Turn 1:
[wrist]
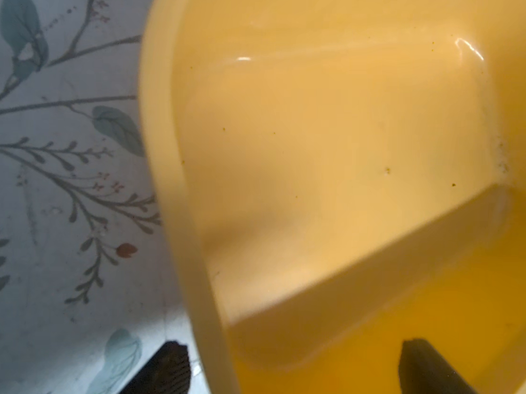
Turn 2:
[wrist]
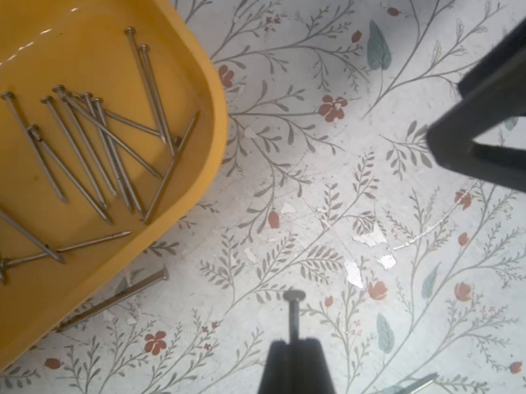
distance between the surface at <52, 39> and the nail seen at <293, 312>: 0.222 meters
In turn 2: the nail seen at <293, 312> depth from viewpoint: 0.205 meters
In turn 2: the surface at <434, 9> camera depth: 0.202 meters
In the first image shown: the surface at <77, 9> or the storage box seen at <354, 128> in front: the surface at <77, 9>
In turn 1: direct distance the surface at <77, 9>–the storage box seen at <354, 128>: 0.122 meters
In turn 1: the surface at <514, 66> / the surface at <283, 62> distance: 0.161 meters
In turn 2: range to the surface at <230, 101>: 0.208 meters
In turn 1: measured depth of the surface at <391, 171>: 0.168 meters
